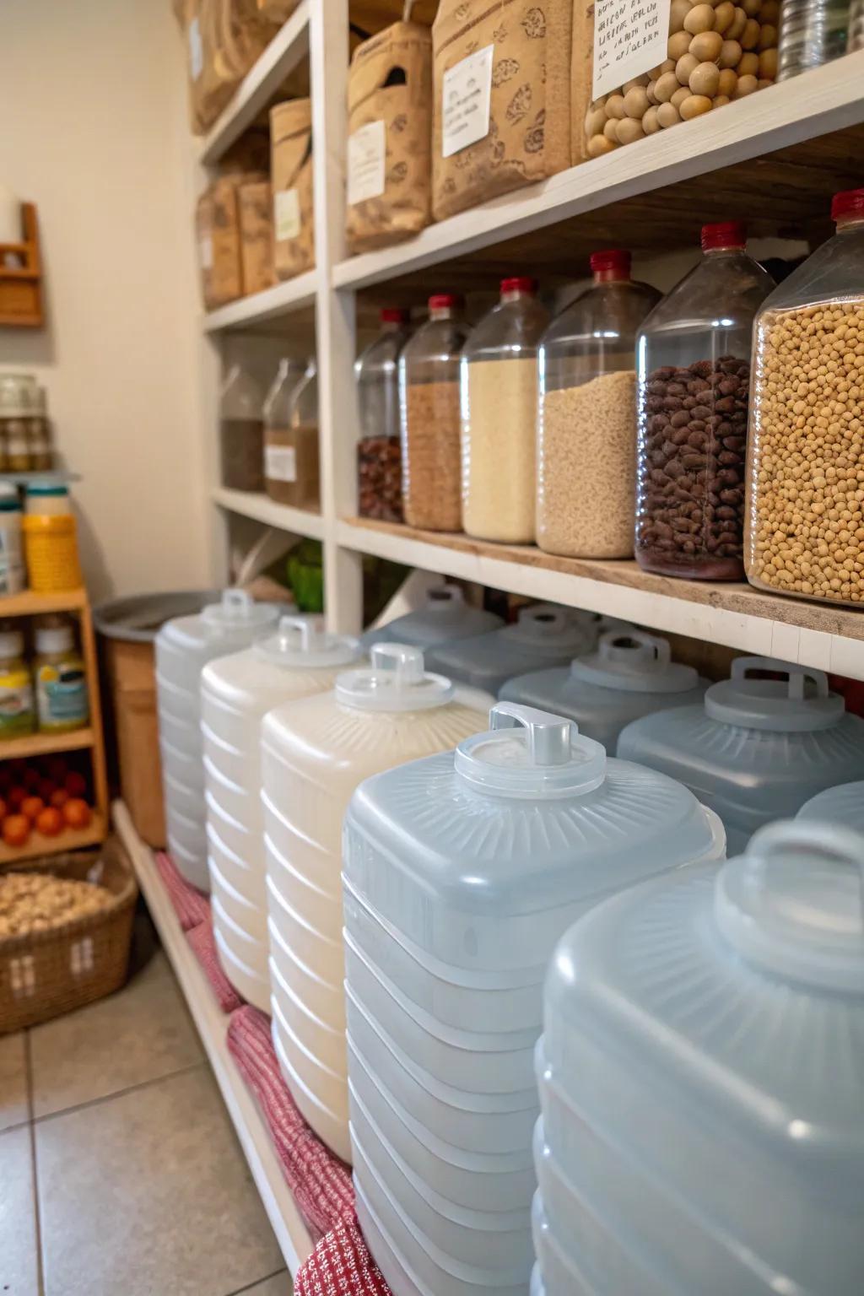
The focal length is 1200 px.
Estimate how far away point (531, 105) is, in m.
1.058
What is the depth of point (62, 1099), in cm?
157.1
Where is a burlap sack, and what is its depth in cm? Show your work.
Position in the image: (390, 137)
Endpoints: (382, 245), (398, 22)
Apparent size = √((398 - 382)² + (245 - 22)²) = 224 px
True size ≈ 24.0 cm
Depth = focal length × true size / apparent size = 1200 × 24.0 / 224 = 128.6 cm
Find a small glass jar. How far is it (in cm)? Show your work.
Position in the image: (699, 413)
Endpoints: (680, 575), (716, 226)
Apparent size = √((716 - 680)² + (575 - 226)²) = 351 px
True size ≈ 28.3 cm
Depth = focal length × true size / apparent size = 1200 × 28.3 / 351 = 96.8 cm
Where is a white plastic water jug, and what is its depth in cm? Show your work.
Position in the image: (312, 850)
Endpoints: (300, 1111), (379, 645)
Apparent size = √((379 - 300)² + (1111 - 645)²) = 473 px
True size ≈ 45.6 cm
Depth = focal length × true size / apparent size = 1200 × 45.6 / 473 = 115.7 cm
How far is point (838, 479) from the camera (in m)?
0.839
